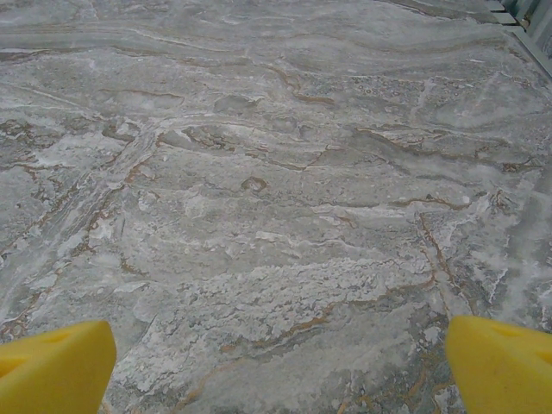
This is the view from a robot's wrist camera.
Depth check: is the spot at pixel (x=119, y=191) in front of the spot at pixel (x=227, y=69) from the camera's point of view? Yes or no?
Yes
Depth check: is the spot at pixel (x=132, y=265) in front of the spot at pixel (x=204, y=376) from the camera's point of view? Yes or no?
No
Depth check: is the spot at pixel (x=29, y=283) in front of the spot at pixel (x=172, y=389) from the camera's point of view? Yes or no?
No
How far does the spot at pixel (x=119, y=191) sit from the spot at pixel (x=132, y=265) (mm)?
~52 mm
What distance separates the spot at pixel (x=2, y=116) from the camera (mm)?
~238 mm
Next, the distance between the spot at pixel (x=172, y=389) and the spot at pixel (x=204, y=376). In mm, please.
~14 mm
